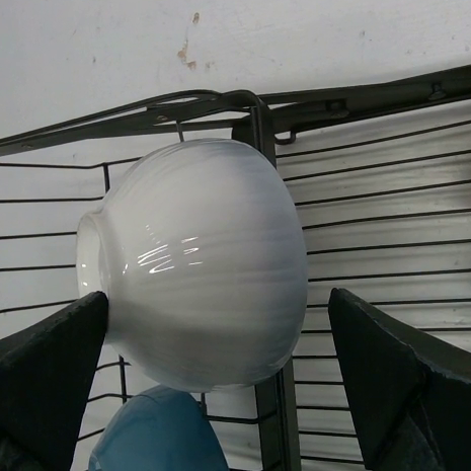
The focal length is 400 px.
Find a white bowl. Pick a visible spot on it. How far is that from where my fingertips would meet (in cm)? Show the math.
Where the fingertips would meet: pixel (219, 296), depth ≈ 14.8 cm
White bowl: pixel (192, 245), depth ≈ 13.6 cm
Ahead = object depth - fingertip depth = 13.6 - 14.8 = -1.2 cm
Right of the fingertips ≈ -0.9 cm
Down from the fingertips ≈ -1.9 cm
Straight-line distance = sqrt(ahead^2 + right^2 + down^2) = sqrt((-1.2)^2 + (-0.9)^2 + (-1.9)^2) = 2.4 cm
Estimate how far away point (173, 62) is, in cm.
33.0
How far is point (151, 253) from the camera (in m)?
0.138
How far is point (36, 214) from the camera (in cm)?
39.1
